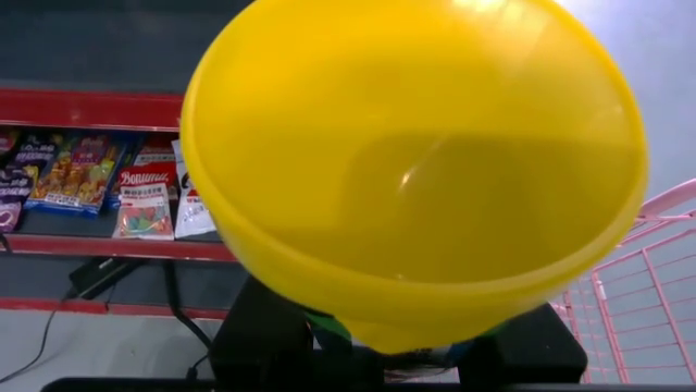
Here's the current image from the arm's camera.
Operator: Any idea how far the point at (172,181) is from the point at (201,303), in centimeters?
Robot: They're about 46.6 cm apart.
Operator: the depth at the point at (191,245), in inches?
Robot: Close to 28.3 in.
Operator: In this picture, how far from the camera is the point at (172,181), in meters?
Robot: 0.739 m or so.
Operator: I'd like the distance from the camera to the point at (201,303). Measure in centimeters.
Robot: Maybe 104.8 cm.
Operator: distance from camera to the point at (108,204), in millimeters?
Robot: Around 746 mm.
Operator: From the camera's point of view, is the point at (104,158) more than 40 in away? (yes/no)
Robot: No.
